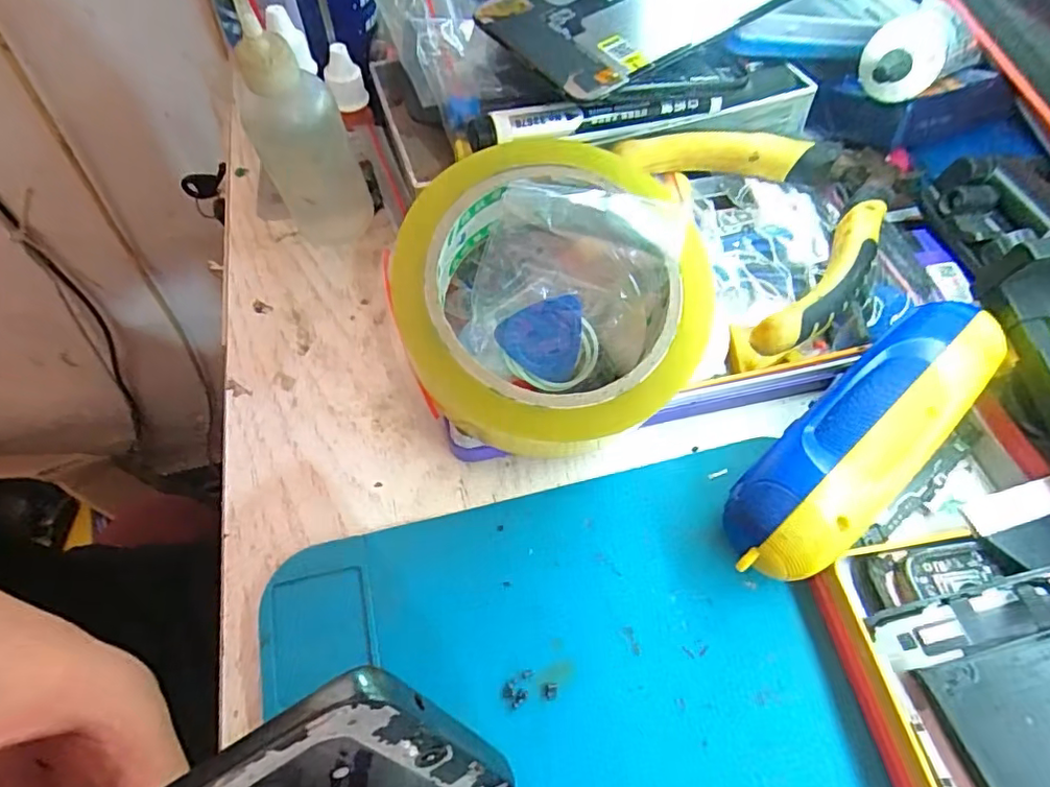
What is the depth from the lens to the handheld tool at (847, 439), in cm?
19.0
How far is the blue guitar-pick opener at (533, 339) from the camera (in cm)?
19.6
